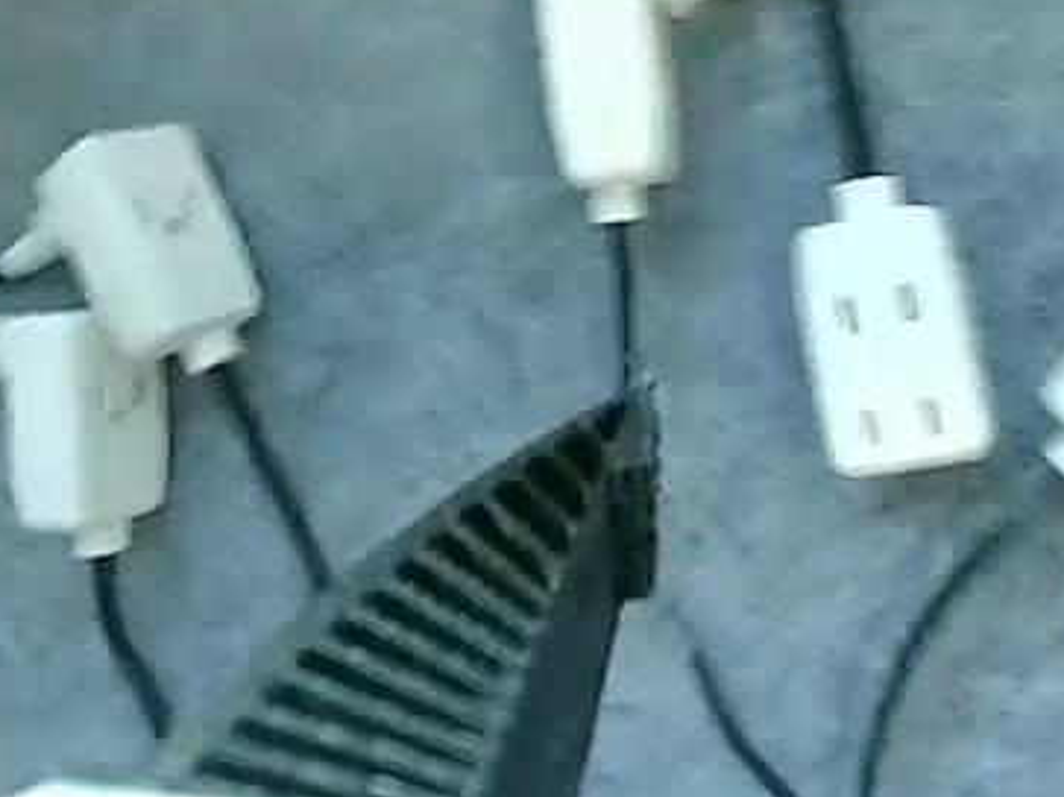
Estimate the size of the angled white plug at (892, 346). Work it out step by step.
True size ≈ 5.8 cm
Opposite edges: (860, 178), (916, 469)
Size in the image = sqrt((916 - 860)^2 + (469 - 178)^2) = 296 px
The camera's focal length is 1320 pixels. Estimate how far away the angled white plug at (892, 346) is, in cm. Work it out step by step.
Distance = focal length * true size / size in the image = 1320 * 5.8 / 296 = 25.9 cm
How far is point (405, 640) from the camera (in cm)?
9.7
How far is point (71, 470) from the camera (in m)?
0.298
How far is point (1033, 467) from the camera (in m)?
0.265
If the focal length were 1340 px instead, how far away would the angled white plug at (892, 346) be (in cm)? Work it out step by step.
Distance = focal length * true size / size in the image = 1340 * 5.8 / 296 = 26.3 cm
